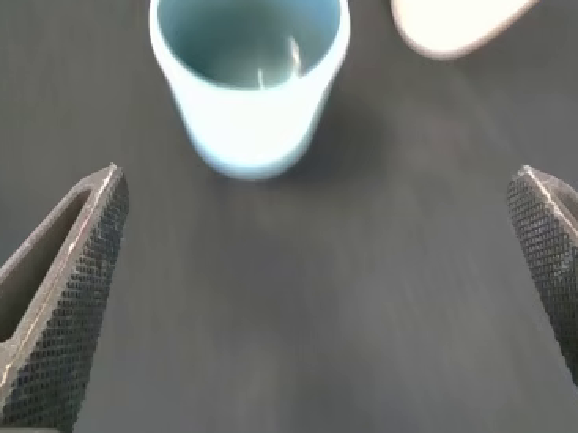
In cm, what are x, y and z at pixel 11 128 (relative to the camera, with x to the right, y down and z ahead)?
(-14.8, -4.7, 26.5)

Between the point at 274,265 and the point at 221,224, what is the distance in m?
0.035

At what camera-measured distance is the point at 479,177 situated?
27.6 centimetres

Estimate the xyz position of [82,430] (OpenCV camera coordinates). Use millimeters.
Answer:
(-99, 103, 241)

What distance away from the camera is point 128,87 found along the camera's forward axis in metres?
0.273

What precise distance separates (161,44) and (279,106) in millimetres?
45

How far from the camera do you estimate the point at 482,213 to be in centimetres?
27.2

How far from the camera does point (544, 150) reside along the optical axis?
282 mm

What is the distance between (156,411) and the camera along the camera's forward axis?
244 mm

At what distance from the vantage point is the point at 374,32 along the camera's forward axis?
287mm

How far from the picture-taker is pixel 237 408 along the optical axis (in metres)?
0.247

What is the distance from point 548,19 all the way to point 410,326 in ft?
0.646

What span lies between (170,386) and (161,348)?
1.9 centimetres

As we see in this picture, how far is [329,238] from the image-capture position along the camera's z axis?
265 millimetres

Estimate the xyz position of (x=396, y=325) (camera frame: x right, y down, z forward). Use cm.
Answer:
(5.4, 5.5, 25.9)

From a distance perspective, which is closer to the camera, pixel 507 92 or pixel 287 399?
pixel 287 399

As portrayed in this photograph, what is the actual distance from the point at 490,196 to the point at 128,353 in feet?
0.669

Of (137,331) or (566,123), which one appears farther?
(566,123)

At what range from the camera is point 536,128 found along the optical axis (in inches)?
11.18

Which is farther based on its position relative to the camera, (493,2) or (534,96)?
(534,96)
